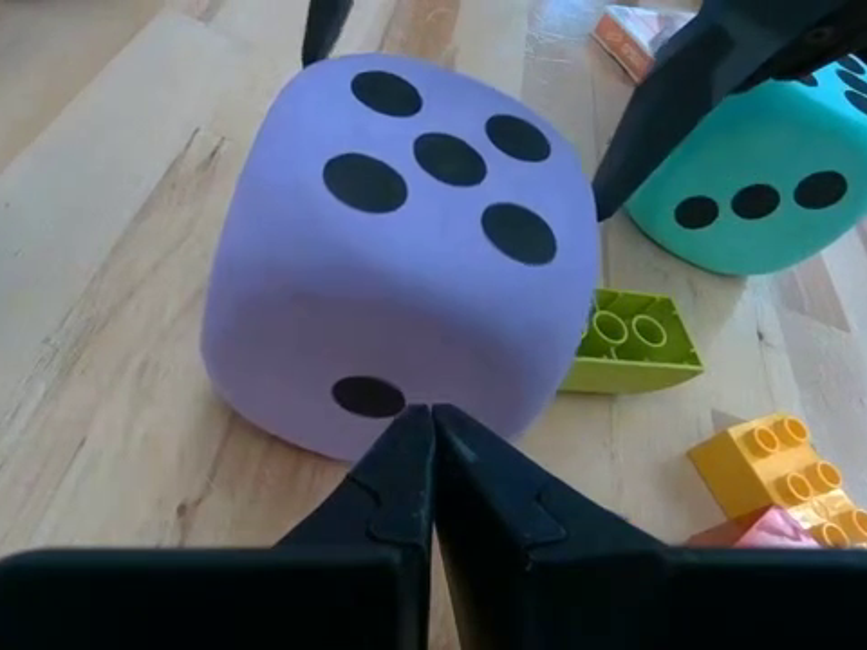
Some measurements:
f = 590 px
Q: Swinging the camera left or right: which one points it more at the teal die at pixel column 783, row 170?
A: right
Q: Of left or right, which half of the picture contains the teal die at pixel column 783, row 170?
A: right
